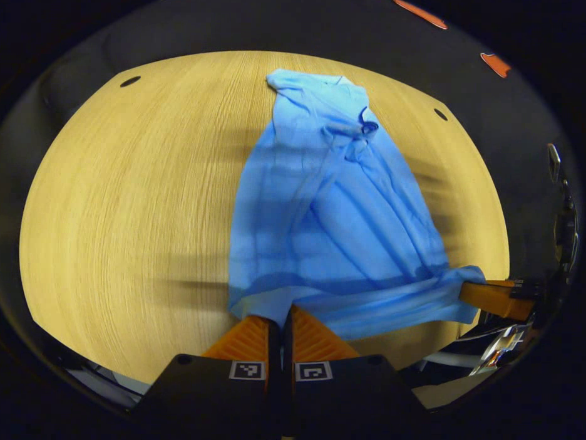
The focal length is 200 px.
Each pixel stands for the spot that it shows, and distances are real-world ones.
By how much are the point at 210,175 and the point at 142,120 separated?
0.126m

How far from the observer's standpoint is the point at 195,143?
14.4cm

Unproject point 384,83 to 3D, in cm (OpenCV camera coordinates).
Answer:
(15.3, -24.8, 22.5)

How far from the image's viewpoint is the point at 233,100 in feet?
0.534

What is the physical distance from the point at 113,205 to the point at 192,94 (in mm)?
155

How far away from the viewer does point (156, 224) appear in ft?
0.406

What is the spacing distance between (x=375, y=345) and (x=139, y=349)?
197mm

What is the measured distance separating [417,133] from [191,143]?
0.857ft

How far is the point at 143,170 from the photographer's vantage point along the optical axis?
131 mm

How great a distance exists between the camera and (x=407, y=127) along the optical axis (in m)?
0.201

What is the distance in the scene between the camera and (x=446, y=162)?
0.655ft

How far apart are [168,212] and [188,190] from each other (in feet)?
0.081

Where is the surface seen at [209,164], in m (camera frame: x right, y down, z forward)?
(-0.065, -0.050, 0.142)

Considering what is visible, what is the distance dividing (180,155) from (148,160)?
3.2 cm

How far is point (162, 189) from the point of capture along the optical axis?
0.131 metres

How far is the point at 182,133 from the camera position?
0.475ft

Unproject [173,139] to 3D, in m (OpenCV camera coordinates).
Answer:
(-0.105, -0.082, 0.142)

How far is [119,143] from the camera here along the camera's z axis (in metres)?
0.130

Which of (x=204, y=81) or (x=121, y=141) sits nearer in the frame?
(x=121, y=141)
